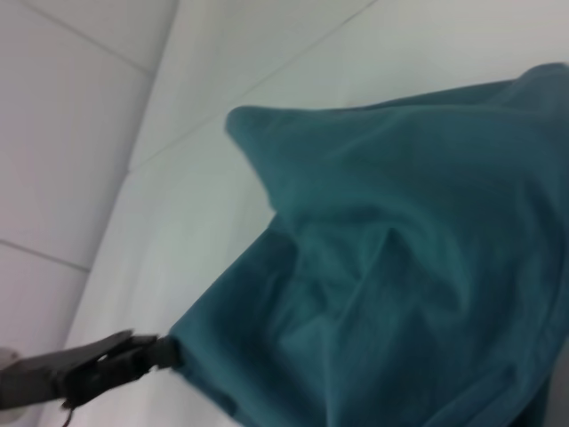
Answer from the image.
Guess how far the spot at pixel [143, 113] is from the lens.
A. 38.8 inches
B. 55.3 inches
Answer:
A.
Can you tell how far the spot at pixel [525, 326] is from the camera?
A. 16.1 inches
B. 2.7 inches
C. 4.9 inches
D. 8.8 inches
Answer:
D.
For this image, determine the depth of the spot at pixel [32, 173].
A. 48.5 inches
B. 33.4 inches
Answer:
B.
